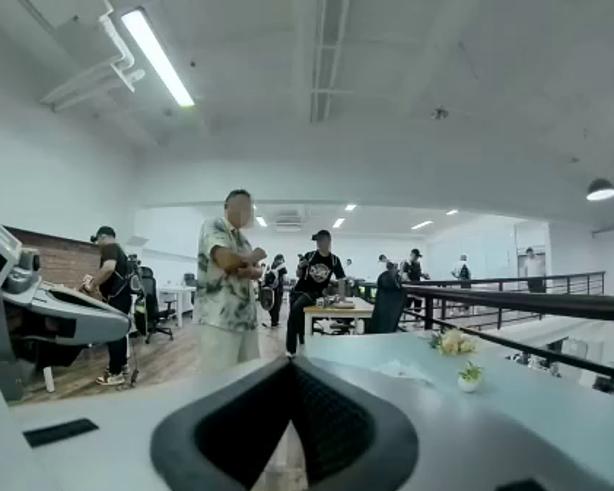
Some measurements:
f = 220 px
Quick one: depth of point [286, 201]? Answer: 301 cm
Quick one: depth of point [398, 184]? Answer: 311 cm
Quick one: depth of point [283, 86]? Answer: 243 cm
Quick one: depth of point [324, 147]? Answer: 306 cm
